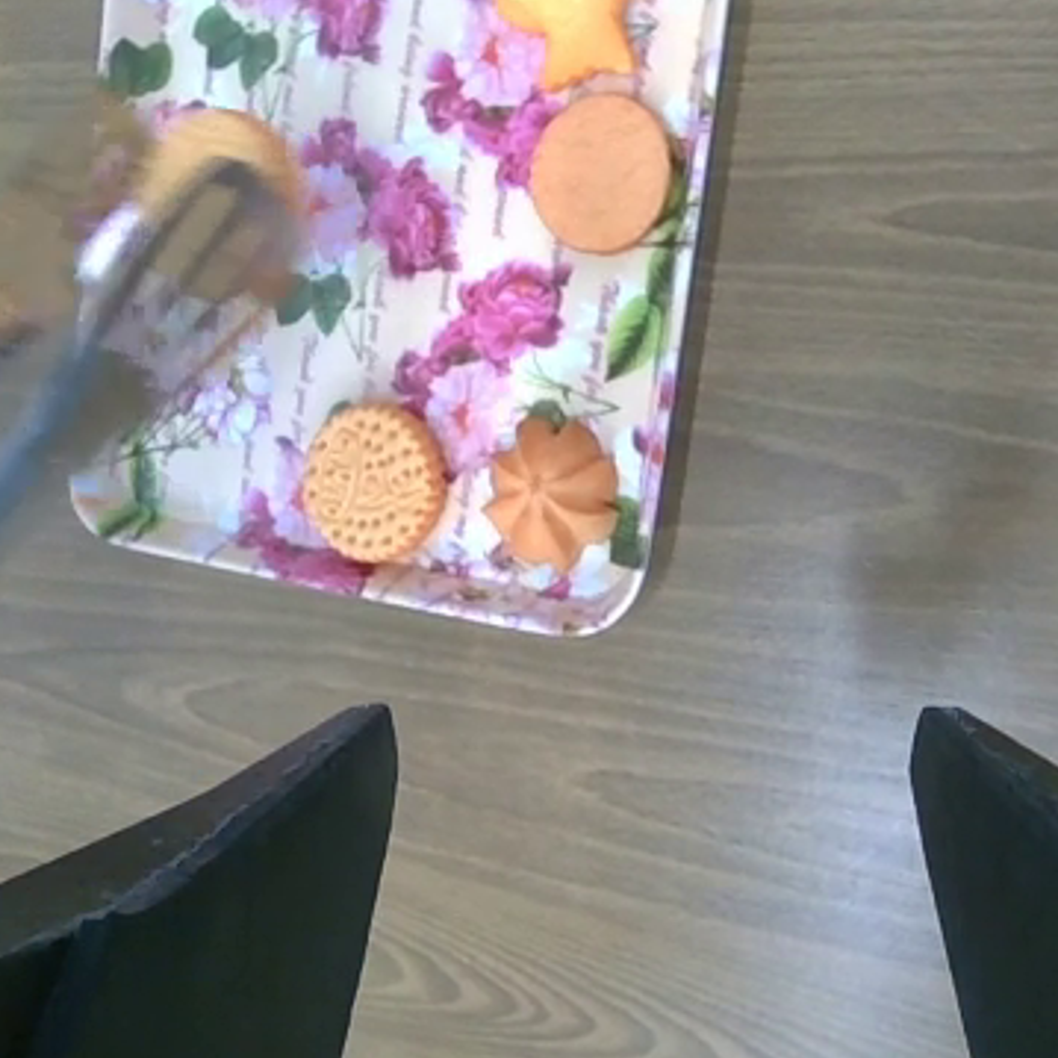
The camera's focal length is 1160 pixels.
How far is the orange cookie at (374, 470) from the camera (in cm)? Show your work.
Actual size ≈ 4.7 cm
Opposite edges: (374, 405), (374, 561)
Size in the image = 561 − 405 = 156 px
Depth = focal length × actual size / size in the image = 1160 × 4.7 / 156 = 34.9 cm
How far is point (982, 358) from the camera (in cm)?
29.7
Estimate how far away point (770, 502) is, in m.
0.320
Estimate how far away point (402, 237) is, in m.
0.350
